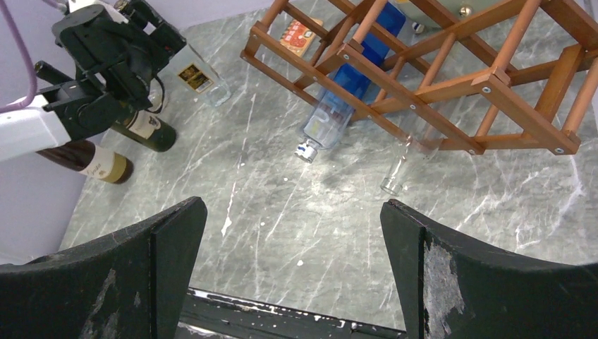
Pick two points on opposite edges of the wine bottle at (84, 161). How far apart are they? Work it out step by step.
Real size ~ 7.0 cm
Edges: (80, 172), (92, 143)
Size in pixels = sqrt((92 - 80)**2 + (172 - 143)**2) = 31 px
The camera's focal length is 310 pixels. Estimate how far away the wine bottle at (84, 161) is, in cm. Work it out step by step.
Depth = focal length * real size / size in pixels = 310 * 7.0 / 31 = 70.0 cm
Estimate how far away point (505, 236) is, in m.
0.424
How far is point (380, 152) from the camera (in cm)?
53.9
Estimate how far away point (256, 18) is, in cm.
80.9
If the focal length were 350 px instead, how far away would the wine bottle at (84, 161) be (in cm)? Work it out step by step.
Depth = focal length * real size / size in pixels = 350 * 7.0 / 31 = 79.0 cm
